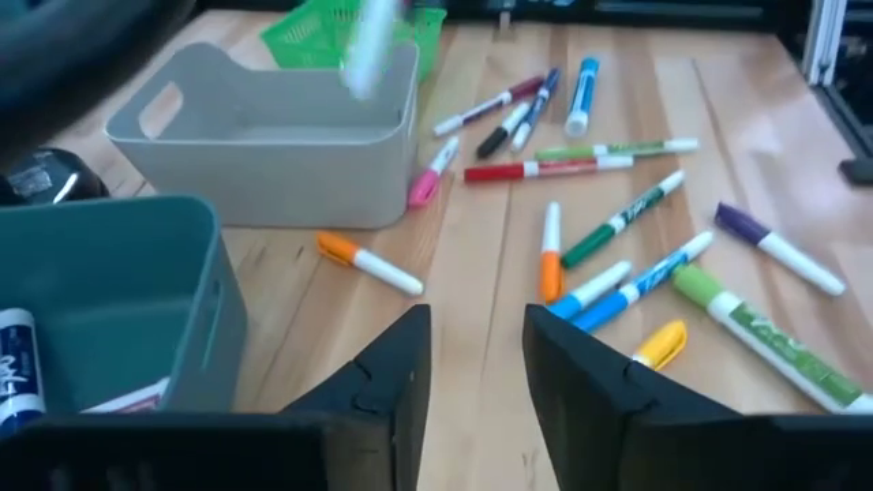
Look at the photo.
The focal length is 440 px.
(1) Is the pink-capped marker at pixel 426,186 within a radius of 20 inches around the gripper fingertips? Yes or no?
Solution: yes
(2) tcp to the teal bin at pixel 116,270 along the approach axis, how far
Give it in inches.
Solution: approx. 5.7 inches
(3) the blue-capped white marker at pixel 641,285 or the red marker at pixel 528,169 closer to fingers
Solution: the blue-capped white marker
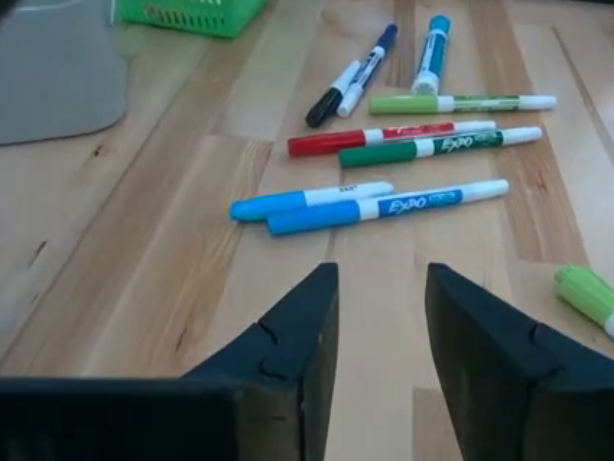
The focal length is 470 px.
(4) Is the blue marker at pixel 341,214 within a radius of 2 inches around the gripper fingertips? Yes or no?
Solution: no
(5) tcp to the white cap at pixel 520,135 along the approach axis, how far
Give it in inches.
Solution: approx. 8.2 inches
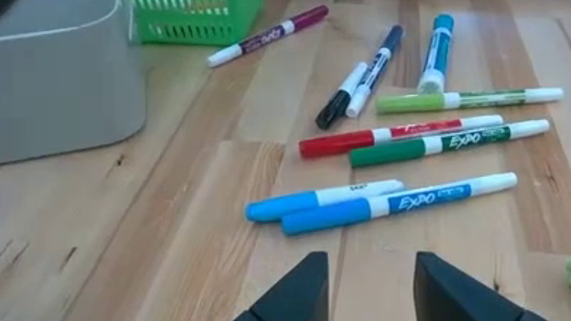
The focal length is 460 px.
(6) Is the white cap at pixel 226,54 within a radius of 9.3 inches around the gripper fingertips? Yes or no?
Solution: no
(7) tcp to the pink marker at pixel 293,26 along the approach axis, how far
Give it in inches.
Solution: approx. 13.9 inches
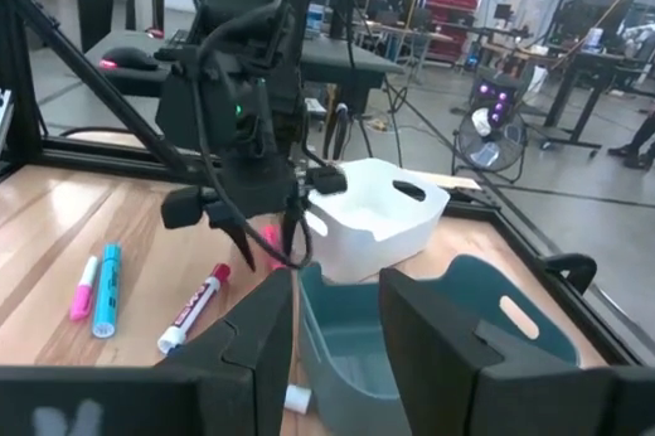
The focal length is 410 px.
(8) Is the blue marker at pixel 103,321 within a radius of 8 inches around the gripper fingertips? Yes or no?
Solution: no
(9) tcp to the white bin at pixel 359,245 along the approach axis, how far
Give it in inches.
Solution: approx. 11.7 inches
